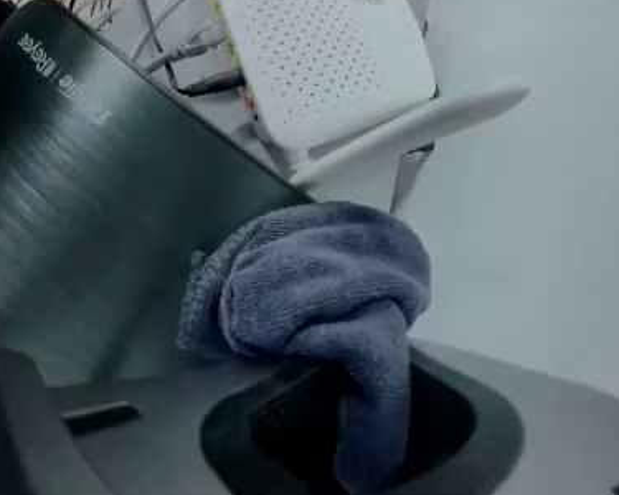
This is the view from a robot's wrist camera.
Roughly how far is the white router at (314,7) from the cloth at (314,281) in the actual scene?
137 millimetres
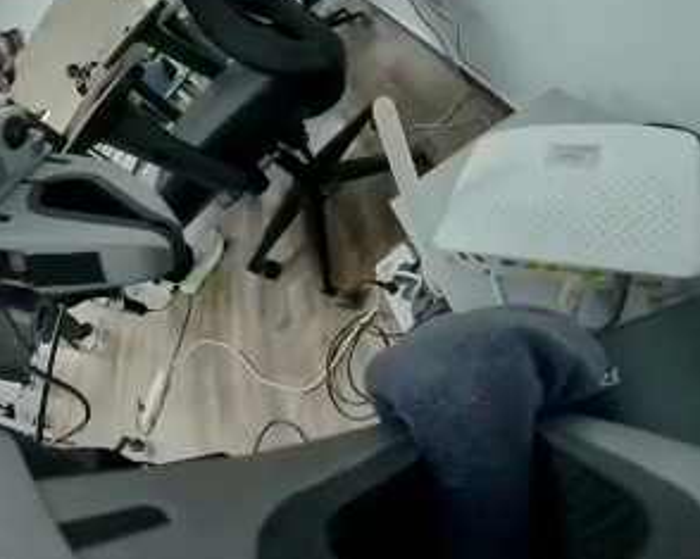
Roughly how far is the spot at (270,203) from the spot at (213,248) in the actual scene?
301 millimetres
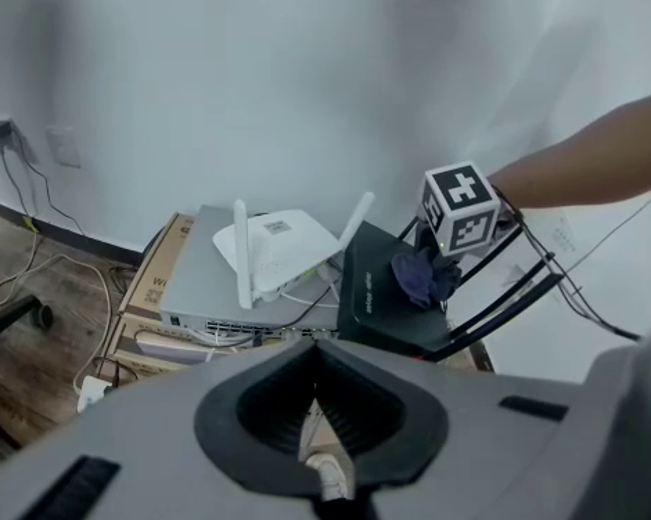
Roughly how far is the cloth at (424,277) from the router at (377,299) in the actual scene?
102 millimetres
